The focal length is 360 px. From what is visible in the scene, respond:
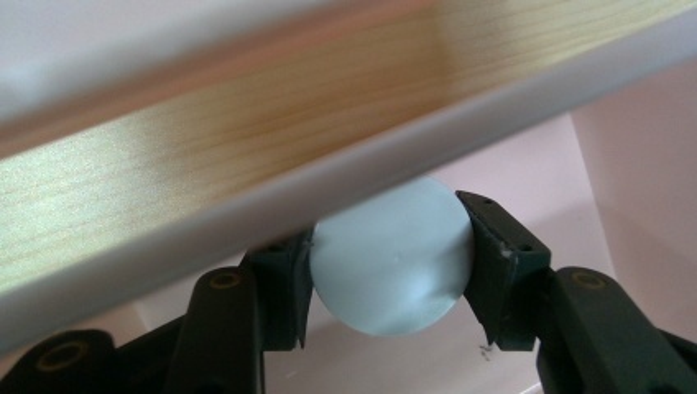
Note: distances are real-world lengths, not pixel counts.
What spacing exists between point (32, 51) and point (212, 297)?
12.5 centimetres

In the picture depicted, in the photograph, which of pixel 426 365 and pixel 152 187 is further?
pixel 426 365

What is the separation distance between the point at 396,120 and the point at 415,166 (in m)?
0.022

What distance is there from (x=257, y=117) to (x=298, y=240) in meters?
0.078

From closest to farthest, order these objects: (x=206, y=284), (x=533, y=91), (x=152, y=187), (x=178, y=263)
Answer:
(x=206, y=284)
(x=178, y=263)
(x=152, y=187)
(x=533, y=91)

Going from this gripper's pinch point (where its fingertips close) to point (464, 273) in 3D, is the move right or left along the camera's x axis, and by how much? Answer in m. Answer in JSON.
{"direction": "right", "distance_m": 0.019}

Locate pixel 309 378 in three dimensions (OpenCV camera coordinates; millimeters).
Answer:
(-17, 78, 152)

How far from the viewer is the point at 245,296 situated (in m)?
0.065

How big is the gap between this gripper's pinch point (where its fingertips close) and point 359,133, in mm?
48

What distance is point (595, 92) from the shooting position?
0.151 metres

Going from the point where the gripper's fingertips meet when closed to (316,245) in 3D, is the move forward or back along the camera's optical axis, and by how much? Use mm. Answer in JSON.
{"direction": "back", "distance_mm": 28}

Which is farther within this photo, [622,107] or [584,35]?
[584,35]

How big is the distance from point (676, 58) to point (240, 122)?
155mm

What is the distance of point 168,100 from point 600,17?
19.7 centimetres

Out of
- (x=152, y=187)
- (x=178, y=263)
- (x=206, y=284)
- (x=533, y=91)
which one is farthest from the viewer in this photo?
(x=533, y=91)

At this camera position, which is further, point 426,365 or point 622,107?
point 426,365

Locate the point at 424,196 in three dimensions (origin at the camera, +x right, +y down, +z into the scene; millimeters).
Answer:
(18, 0, 86)

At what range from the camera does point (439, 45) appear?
0.152m

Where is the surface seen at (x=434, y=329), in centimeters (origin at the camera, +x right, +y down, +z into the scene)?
(4.0, 6.1, 16.4)

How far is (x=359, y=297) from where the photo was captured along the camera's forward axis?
0.083 metres

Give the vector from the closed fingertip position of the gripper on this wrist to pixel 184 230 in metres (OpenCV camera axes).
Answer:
(-0.064, 0.004, 0.004)

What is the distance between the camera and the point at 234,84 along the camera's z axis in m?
0.138

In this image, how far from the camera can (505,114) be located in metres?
0.158

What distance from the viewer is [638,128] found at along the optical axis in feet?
0.459

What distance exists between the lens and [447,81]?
15.4 centimetres

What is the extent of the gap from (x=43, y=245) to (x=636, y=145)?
0.233 meters

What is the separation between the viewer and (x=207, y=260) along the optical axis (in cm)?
11.7
